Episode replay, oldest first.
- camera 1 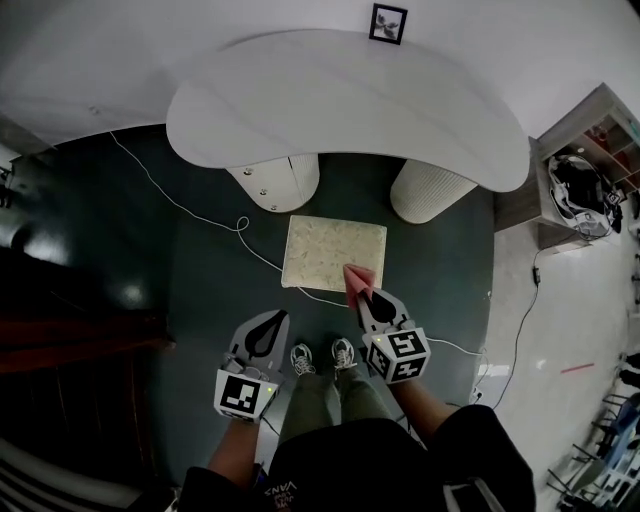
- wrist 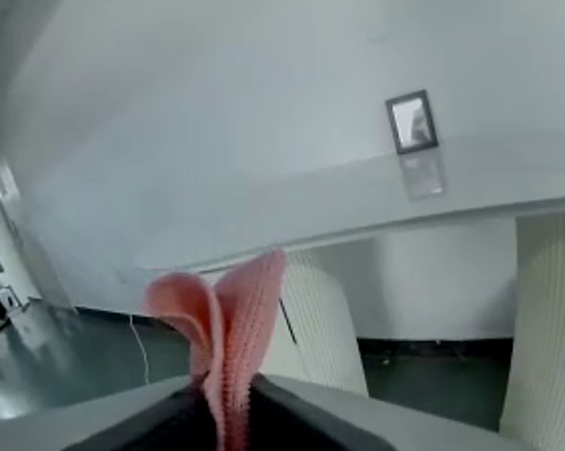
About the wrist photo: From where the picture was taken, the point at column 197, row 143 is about 1.141 m away.
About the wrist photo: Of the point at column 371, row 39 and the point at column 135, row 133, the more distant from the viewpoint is the point at column 135, row 133.
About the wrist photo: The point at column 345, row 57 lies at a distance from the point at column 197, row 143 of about 0.641 m.
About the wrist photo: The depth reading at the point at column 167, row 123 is 1.166 m.
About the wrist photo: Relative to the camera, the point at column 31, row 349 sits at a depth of 1.973 m.
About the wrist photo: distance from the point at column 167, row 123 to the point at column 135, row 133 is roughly 0.225 m
